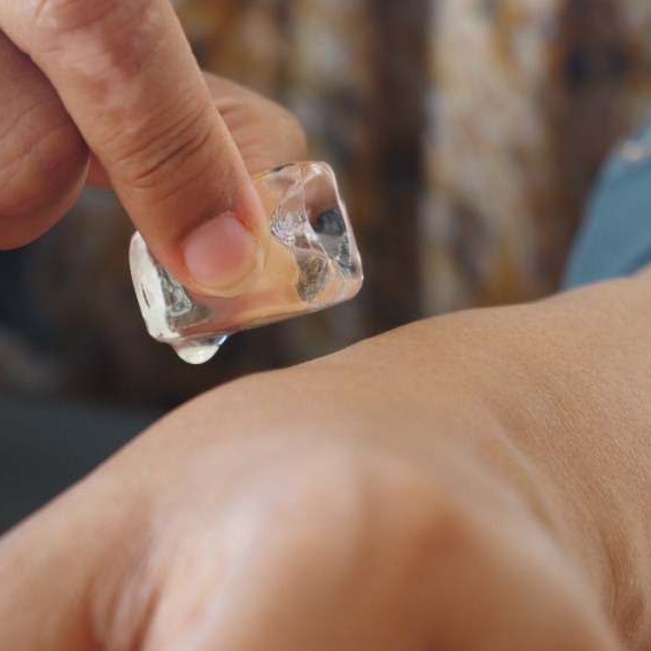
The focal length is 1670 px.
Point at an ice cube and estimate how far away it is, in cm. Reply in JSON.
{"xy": [286, 272], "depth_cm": 21.7}
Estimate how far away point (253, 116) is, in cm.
24.1
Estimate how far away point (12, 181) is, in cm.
20.9
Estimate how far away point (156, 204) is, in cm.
20.8
